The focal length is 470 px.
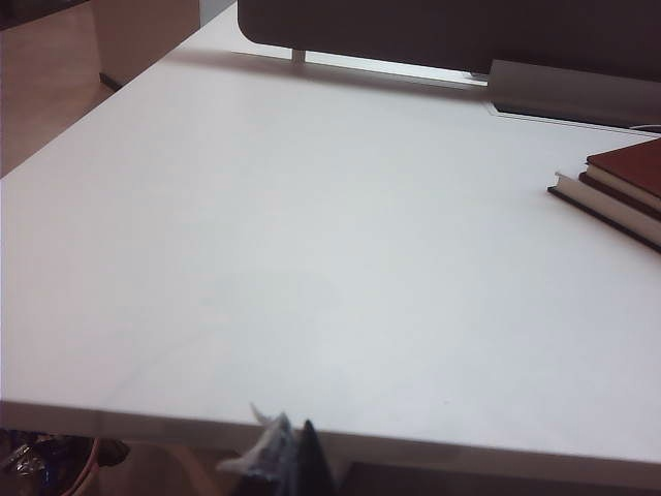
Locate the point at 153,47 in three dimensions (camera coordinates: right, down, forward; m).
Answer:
(-0.850, -0.926, 2.155)

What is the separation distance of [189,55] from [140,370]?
650 millimetres

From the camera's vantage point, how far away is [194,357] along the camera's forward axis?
0.270 m

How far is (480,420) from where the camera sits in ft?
0.846

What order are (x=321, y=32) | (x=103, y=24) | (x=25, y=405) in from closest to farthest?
(x=25, y=405)
(x=321, y=32)
(x=103, y=24)

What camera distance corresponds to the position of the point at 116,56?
2205mm

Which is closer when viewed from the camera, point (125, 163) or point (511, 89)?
point (125, 163)

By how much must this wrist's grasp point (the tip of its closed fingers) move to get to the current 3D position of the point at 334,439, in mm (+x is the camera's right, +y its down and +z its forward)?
(7, 61, 148)

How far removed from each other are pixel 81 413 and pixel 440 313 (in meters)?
0.221

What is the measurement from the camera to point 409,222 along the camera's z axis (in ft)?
1.377

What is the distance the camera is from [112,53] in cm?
220.6

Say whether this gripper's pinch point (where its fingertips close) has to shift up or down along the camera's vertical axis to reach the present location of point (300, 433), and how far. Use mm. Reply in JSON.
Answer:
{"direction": "down", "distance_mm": 55}

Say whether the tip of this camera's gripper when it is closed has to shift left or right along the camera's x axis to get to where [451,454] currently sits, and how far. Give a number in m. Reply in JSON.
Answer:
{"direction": "right", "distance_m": 0.068}

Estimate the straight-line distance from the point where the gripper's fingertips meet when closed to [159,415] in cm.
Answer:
17.1

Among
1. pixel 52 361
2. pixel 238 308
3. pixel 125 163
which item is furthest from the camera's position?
pixel 125 163

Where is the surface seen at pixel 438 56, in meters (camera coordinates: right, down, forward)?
(0.163, -0.319, 0.777)

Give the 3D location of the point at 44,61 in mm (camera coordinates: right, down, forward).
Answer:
(-1592, -1017, 2539)

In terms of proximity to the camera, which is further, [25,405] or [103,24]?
[103,24]

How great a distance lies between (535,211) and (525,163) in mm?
118

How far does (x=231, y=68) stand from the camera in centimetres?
73.4

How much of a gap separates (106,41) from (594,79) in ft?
7.153

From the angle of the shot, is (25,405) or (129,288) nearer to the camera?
(25,405)

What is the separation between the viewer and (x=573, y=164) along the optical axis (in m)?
0.574

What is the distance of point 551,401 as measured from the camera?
10.78 inches

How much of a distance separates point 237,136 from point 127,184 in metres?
0.150

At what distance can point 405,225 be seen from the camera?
0.414 meters

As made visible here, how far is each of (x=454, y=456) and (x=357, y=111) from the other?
49.6 cm
